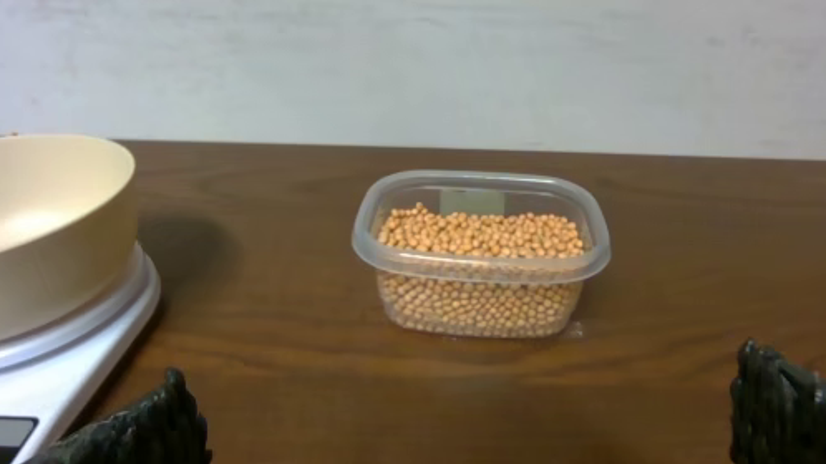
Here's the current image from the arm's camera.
- Give the lateral move that would center the gripper on the scale at pixel x=12, y=388. Report lengths in inches.
- Estimate: 9.1 inches left.
- What side-to-side motion aligns the claw with the bowl at pixel x=30, y=194 (inches)?
- Should be 11.5 inches left.
